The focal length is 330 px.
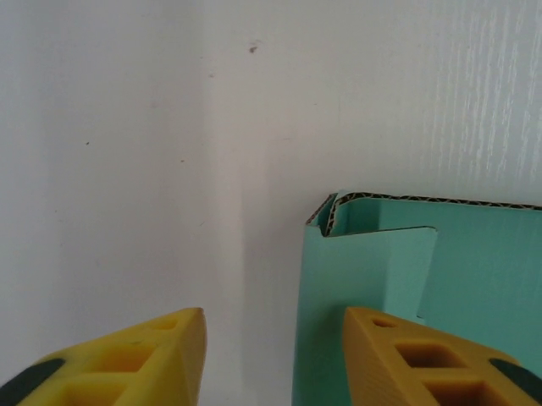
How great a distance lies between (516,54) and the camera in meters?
0.107

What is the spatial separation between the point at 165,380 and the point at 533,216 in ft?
0.398

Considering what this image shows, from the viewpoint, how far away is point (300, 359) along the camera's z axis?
0.336ft

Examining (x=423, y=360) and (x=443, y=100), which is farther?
(x=443, y=100)

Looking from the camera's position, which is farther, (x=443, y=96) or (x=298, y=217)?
(x=298, y=217)

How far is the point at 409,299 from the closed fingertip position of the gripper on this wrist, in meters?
0.048

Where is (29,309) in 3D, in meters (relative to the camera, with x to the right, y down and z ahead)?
(-0.142, 0.063, 0.195)

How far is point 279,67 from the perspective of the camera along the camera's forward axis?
13.0 cm

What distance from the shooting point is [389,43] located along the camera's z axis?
0.383 ft

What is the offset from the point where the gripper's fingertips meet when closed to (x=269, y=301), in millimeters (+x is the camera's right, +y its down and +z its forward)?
(-1, 9, 55)

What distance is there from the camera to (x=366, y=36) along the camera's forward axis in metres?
0.119

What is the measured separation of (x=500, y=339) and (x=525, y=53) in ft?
0.322

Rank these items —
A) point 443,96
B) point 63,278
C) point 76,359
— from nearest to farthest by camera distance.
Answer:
point 76,359, point 443,96, point 63,278

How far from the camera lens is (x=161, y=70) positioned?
0.145m

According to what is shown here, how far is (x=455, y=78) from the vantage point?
0.369ft

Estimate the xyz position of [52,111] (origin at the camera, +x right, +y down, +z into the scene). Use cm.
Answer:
(-10.9, -4.6, 16.6)

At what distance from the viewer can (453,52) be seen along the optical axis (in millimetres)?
112

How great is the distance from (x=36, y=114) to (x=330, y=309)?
173mm

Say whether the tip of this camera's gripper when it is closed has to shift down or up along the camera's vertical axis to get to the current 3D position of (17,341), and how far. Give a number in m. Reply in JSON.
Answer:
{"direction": "down", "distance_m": 0.051}

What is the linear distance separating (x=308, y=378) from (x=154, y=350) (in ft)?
0.183

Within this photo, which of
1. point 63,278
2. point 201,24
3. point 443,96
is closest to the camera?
point 443,96

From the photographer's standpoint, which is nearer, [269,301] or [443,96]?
[443,96]

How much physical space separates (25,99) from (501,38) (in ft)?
0.690

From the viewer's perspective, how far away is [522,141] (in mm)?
110

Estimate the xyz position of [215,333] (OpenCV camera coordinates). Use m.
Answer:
(-0.025, 0.063, 0.159)

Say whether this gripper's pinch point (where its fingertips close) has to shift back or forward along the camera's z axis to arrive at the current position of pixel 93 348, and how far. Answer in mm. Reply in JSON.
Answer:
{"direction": "back", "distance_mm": 24}

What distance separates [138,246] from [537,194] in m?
0.166
